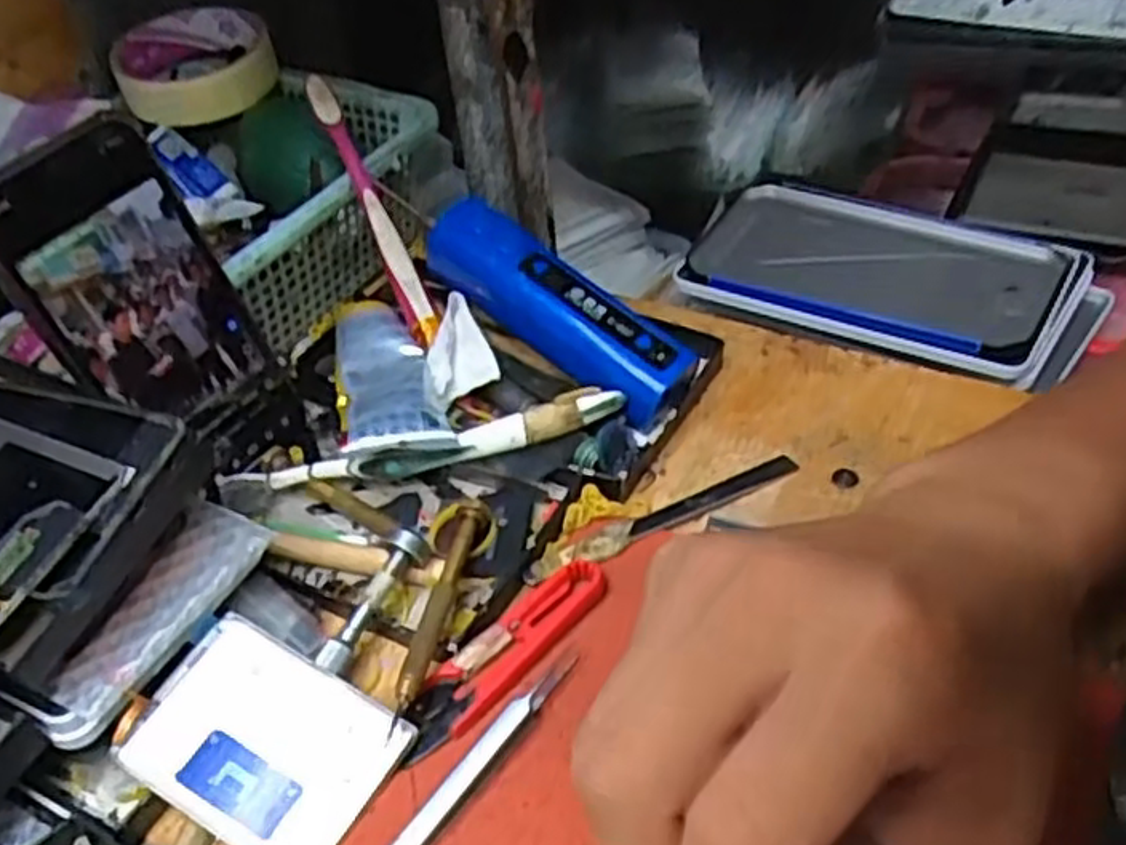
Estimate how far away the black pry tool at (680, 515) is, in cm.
41.2
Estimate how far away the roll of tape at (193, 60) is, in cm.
56.5
